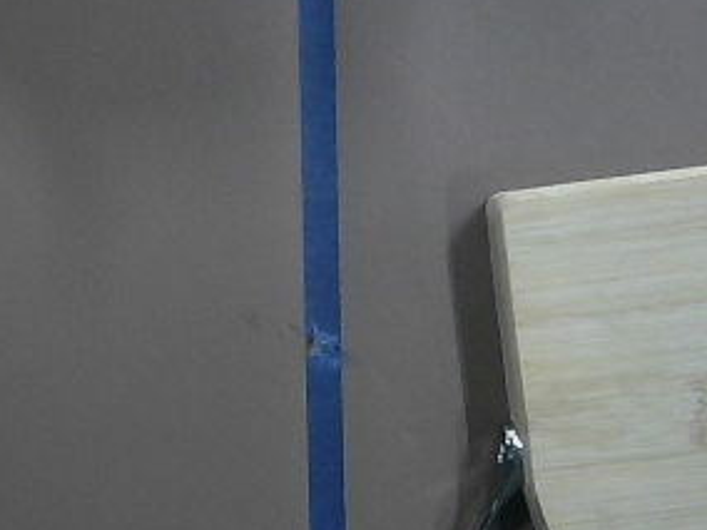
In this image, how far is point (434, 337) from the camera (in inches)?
12.27

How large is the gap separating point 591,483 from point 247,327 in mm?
98

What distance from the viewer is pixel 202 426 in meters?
0.308

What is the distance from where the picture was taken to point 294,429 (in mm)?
310

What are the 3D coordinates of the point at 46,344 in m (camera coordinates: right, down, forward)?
(-0.082, 0.021, 0.304)

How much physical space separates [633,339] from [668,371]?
12mm

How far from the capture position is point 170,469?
0.308 meters

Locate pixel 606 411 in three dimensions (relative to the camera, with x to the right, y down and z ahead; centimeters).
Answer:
(6.5, 3.8, 30.3)

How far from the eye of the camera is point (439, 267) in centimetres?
31.1

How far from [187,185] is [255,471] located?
7.9cm

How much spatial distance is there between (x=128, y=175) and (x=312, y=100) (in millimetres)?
53

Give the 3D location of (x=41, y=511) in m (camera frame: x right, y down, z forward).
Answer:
(-0.083, 0.066, 0.305)

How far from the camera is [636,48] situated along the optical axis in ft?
1.027

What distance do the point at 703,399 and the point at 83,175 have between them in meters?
0.172

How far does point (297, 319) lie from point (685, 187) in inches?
4.19

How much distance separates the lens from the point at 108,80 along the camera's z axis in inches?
11.95

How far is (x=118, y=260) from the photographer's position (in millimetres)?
305

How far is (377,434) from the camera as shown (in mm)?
311
